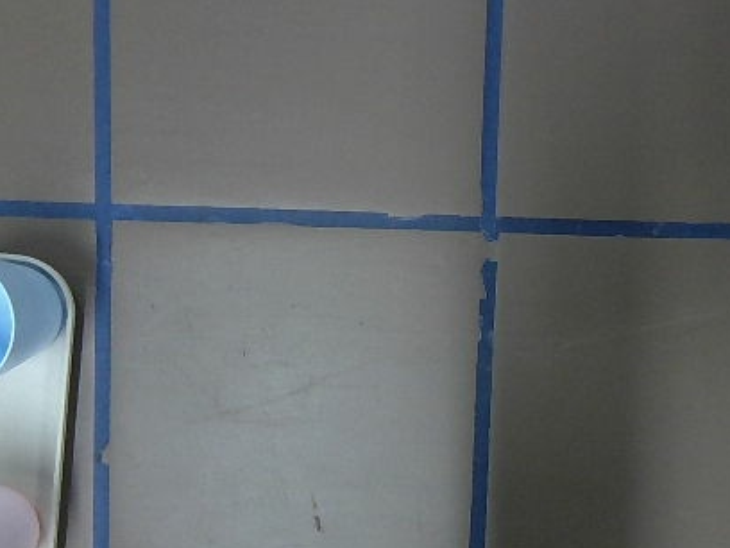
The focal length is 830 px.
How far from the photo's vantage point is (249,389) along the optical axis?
1.739 feet

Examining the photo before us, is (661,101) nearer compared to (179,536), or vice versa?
(661,101)

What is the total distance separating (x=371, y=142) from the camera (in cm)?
51.6

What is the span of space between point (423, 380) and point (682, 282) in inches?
6.85

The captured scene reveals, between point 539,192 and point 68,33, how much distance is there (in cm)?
30.3

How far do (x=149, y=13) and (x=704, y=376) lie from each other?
0.410 m

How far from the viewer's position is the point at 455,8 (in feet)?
1.664

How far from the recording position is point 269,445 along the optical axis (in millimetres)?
531

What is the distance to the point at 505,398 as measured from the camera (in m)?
0.518

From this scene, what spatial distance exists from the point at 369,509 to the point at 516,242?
0.636ft

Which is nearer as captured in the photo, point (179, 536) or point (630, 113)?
point (630, 113)

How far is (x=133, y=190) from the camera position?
528 millimetres

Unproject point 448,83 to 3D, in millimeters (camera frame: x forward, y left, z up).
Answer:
(510, -51, 117)

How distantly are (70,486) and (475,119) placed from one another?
34.6 centimetres

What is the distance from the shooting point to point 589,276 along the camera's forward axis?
510 mm

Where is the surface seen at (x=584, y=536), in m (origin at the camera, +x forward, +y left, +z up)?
(0.519, -0.140, -0.168)

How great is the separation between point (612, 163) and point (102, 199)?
316mm

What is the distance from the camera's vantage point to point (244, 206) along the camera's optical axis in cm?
52.4

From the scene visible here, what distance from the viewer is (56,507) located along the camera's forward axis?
0.536 meters

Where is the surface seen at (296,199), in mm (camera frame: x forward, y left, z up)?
(521, 42, 46)
